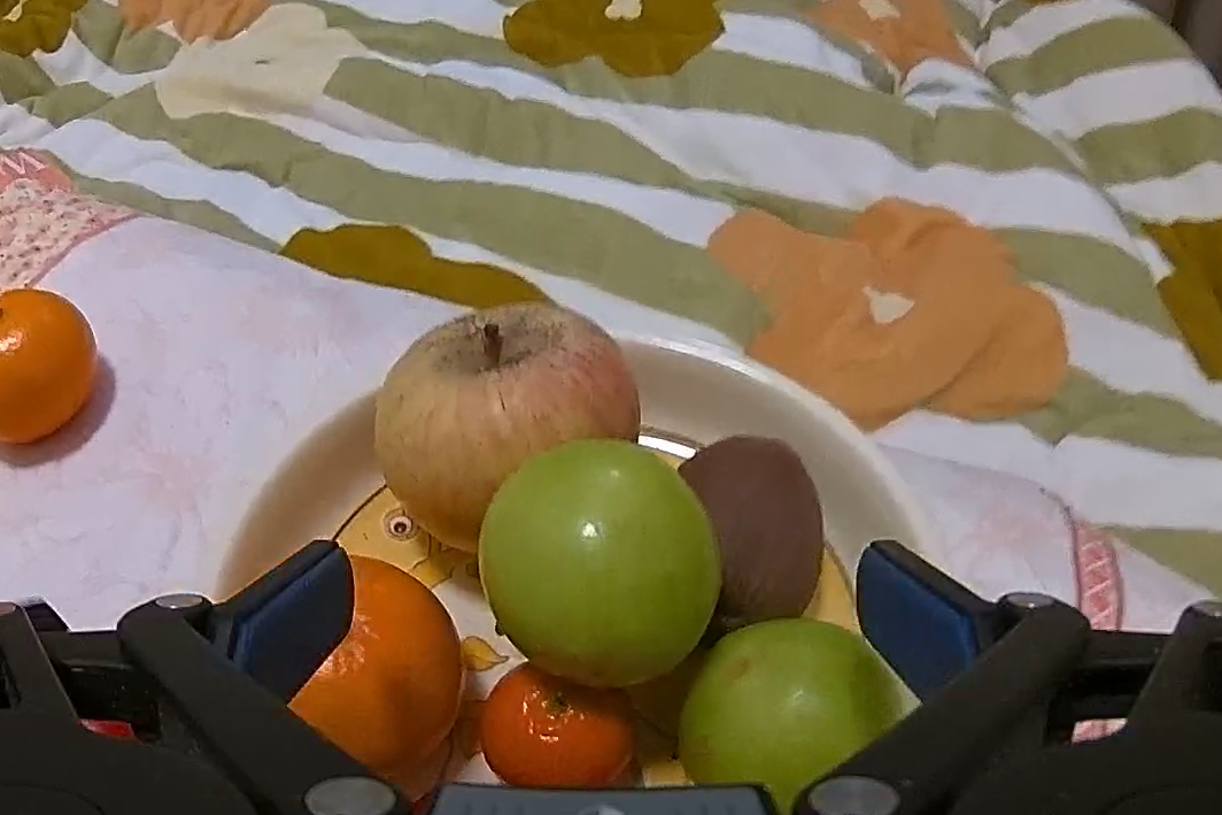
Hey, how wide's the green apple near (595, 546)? 5.0 cm
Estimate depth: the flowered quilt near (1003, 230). 63.2 cm
